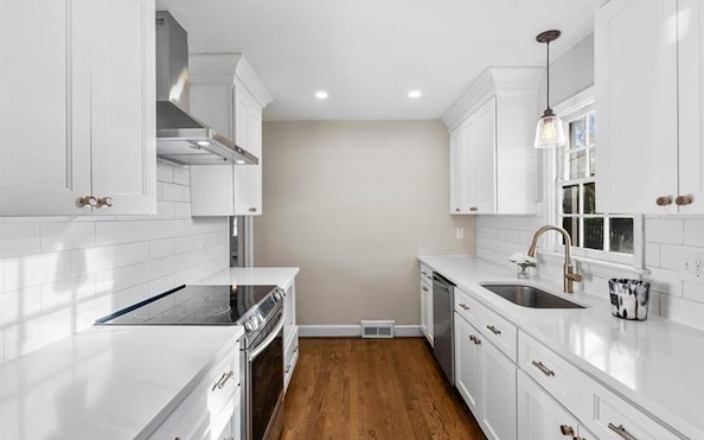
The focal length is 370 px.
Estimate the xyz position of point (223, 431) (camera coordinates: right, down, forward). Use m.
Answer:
(-0.49, 0.80, 1.39)

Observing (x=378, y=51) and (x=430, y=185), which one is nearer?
(x=378, y=51)

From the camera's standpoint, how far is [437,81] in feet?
10.0

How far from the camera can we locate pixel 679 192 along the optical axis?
4.17 feet

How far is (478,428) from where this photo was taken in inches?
95.5

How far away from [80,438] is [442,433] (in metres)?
2.16

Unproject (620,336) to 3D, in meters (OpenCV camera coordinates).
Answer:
(1.05, 0.46, 1.48)

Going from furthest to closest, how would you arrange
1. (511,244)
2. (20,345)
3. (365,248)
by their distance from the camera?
(365,248) > (511,244) > (20,345)

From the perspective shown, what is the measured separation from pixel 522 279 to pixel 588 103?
1.26 m

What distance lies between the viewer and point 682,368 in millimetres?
1167

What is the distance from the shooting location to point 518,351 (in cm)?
178

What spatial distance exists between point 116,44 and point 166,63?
692mm

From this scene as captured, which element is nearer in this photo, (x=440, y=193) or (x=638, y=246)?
(x=638, y=246)

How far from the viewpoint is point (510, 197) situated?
2959 millimetres

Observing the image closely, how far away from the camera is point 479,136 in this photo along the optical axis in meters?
3.28

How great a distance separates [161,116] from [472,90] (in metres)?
2.48

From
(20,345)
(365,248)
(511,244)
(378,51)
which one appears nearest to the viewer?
(20,345)

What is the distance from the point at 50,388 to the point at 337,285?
10.7 feet

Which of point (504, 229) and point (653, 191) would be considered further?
point (504, 229)

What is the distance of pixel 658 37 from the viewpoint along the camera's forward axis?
1.35m

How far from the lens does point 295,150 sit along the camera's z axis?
165 inches

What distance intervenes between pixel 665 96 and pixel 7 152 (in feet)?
6.43

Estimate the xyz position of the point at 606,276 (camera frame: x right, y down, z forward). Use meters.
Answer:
(1.42, 0.32, 2.11)
